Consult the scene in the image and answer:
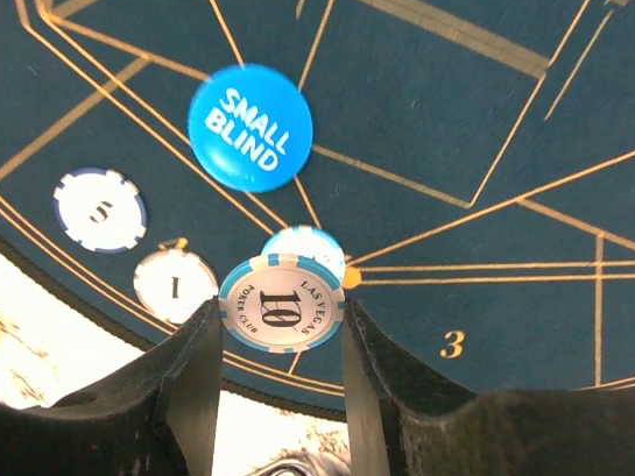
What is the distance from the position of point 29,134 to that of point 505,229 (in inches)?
8.31

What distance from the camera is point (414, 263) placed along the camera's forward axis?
21.6cm

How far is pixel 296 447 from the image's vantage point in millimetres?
271

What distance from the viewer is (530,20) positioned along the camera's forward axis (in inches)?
6.89

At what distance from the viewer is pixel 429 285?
221 mm

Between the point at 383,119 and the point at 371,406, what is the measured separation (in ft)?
0.451

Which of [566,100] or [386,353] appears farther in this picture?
[566,100]

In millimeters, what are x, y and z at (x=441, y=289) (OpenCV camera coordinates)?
(60, 25, 222)

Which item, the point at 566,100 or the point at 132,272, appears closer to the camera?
the point at 566,100

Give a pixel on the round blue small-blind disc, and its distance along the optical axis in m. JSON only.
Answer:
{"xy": [249, 125], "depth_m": 0.183}

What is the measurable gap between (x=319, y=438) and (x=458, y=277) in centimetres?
13.0

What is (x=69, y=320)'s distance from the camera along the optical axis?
231 millimetres

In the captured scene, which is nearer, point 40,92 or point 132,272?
point 40,92

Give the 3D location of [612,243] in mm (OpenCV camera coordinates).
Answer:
(137, 3, 214)

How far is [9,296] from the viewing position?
0.738 feet

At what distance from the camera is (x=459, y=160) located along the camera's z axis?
7.73 inches

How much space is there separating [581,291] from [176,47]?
215mm

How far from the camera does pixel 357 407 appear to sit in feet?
0.323
